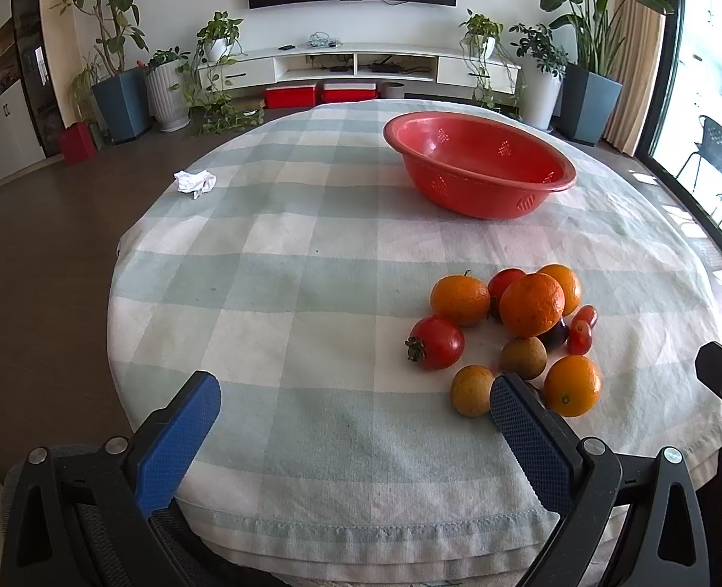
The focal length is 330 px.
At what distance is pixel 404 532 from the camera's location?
122mm

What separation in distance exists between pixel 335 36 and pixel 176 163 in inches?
53.44

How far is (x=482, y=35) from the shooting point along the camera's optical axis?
1398 millimetres

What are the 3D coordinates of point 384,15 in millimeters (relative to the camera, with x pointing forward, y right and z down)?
(1599, 170, -1848)

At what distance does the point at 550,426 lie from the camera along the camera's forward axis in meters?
0.075

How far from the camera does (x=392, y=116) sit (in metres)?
0.482

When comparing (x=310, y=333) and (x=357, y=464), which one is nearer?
(x=357, y=464)

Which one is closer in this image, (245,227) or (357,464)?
(357,464)

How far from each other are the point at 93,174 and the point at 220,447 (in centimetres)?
238.6

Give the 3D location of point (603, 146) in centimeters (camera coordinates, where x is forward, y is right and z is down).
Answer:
(180.9, 186.4, -110.0)

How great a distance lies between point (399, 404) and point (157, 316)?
178 millimetres

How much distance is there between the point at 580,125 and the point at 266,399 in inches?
97.84

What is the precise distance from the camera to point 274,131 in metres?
0.429

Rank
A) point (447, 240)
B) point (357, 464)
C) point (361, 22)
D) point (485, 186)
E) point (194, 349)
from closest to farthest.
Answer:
1. point (357, 464)
2. point (194, 349)
3. point (485, 186)
4. point (447, 240)
5. point (361, 22)

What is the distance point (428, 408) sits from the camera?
17.1 cm

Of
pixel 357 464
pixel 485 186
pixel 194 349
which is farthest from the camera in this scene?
pixel 485 186

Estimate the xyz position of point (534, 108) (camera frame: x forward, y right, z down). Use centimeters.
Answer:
(168.4, 115.1, -119.7)

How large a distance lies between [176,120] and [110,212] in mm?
974

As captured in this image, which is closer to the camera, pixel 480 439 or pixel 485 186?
pixel 480 439

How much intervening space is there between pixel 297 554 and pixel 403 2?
97.96 inches

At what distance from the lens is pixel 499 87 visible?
161.8cm

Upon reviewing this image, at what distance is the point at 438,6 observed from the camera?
1513 millimetres

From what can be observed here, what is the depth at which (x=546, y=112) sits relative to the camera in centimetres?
169.0
